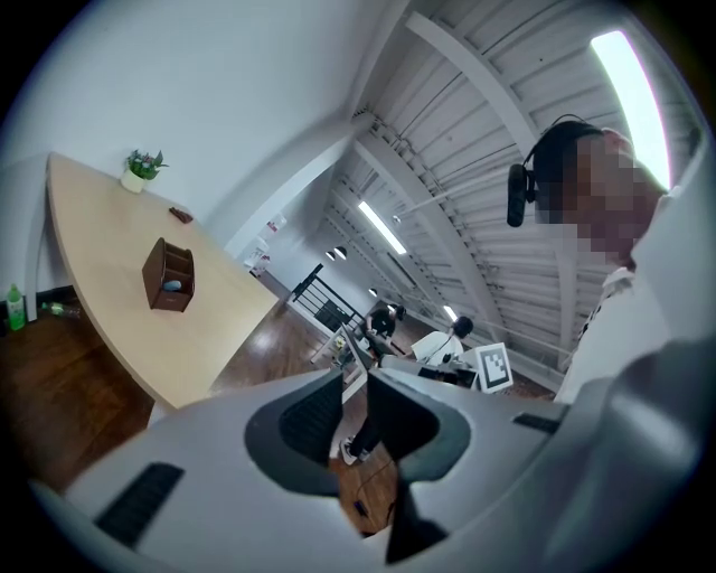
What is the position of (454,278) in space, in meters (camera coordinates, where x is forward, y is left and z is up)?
(2.823, -1.729, 0.151)

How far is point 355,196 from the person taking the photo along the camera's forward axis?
111.42 inches

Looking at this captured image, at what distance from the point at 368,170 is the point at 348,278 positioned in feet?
6.848

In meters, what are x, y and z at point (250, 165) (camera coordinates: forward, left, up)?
(0.935, 0.784, 0.874)

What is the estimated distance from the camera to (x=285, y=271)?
10.629ft

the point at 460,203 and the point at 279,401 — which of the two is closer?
the point at 279,401

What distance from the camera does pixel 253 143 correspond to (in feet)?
2.631

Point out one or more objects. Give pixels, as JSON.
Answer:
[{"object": "potted plant", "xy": [142, 169]}, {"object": "brown wooden organizer box", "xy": [169, 273]}]

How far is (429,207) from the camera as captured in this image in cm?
190.0

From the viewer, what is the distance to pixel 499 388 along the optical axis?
0.166m

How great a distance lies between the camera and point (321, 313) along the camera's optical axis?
3.276 meters

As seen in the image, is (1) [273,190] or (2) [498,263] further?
(2) [498,263]

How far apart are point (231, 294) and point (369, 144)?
2.022m

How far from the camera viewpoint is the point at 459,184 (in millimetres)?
1512

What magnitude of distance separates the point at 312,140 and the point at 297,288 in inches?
100.99

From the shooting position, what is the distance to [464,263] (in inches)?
85.98

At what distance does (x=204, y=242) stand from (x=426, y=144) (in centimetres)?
207.6

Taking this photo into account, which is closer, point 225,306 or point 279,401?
point 279,401
